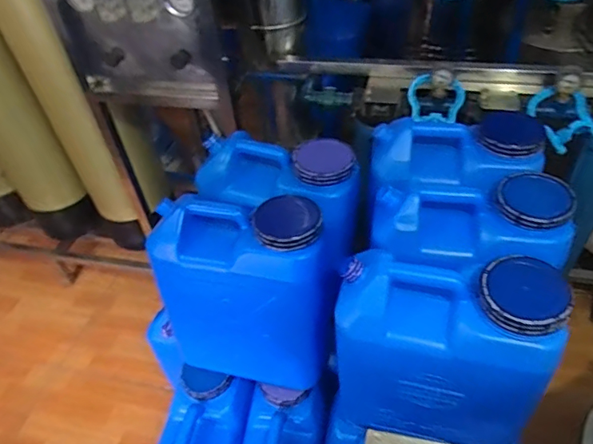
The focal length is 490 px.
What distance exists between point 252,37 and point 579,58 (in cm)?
93.6

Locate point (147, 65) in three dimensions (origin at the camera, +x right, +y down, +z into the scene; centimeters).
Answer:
(-35.0, -36.9, 115.0)

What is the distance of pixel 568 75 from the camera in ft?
3.313

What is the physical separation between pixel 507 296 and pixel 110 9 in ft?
3.122

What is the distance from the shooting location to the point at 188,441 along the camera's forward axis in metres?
1.069

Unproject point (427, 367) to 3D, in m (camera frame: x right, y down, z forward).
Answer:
(0.208, 0.232, 0.780)

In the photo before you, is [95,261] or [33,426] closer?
[33,426]

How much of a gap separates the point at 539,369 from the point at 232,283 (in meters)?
0.513

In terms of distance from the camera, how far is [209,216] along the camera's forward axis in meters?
0.892

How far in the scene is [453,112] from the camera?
1.089 m

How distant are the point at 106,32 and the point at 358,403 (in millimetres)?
956

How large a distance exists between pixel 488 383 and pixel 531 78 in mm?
717

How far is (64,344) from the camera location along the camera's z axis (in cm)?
184.7

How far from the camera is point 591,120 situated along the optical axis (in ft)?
3.373

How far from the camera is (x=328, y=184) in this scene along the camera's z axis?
0.936m

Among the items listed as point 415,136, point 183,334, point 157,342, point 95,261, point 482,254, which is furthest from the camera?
point 95,261

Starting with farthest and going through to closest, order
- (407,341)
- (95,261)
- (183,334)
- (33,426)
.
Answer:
(95,261)
(33,426)
(183,334)
(407,341)

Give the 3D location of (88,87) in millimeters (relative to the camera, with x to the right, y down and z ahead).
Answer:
(-514, -332, 1208)

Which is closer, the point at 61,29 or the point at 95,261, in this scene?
the point at 61,29

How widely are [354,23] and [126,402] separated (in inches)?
69.98

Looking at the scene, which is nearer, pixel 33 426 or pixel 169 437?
pixel 169 437

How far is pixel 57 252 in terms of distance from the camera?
2044 millimetres

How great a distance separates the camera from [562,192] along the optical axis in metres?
0.809
